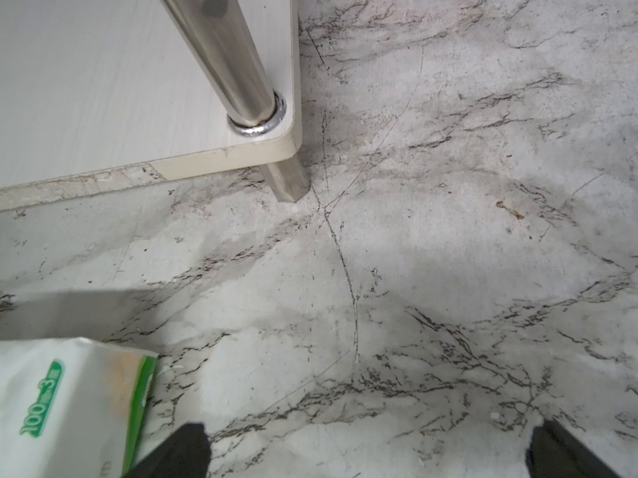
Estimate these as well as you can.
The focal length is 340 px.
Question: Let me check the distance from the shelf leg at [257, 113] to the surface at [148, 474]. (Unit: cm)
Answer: 14.3 cm

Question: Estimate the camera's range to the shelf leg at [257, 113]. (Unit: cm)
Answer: 17.6 cm

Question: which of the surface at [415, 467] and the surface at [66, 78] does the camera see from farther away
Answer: the surface at [66, 78]

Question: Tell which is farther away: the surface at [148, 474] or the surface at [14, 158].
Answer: the surface at [14, 158]

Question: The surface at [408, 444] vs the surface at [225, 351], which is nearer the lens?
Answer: the surface at [408, 444]

